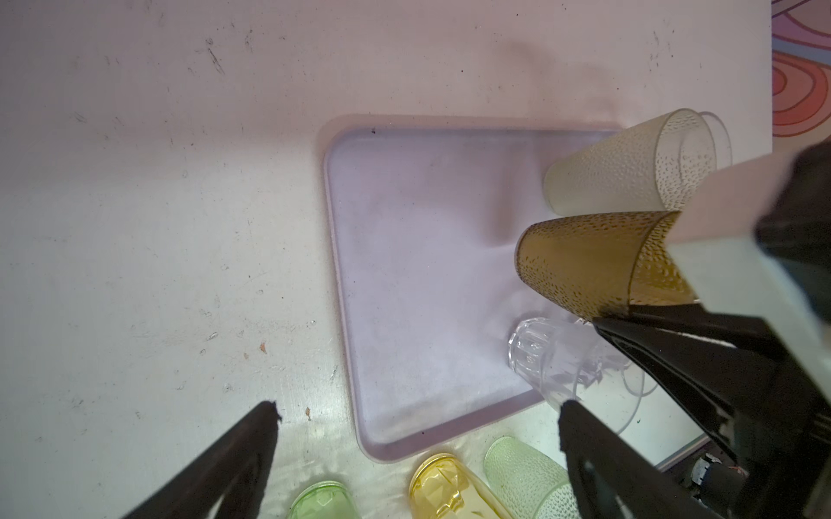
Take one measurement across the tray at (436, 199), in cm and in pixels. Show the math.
True size ≈ 27.5 cm
Edge pixels: (465, 432), (468, 129)
Apparent size = √((468 − 465)² + (432 − 129)²) = 303 px
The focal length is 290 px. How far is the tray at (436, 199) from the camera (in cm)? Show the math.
Distance from the camera = focal length × true size / apparent size = 290 × 27.5 / 303 = 26.3 cm
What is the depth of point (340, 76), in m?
0.233
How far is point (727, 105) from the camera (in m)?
0.441
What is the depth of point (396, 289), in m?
0.256
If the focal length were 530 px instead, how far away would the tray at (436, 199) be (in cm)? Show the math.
Distance from the camera = focal length × true size / apparent size = 530 × 27.5 / 303 = 48.1 cm
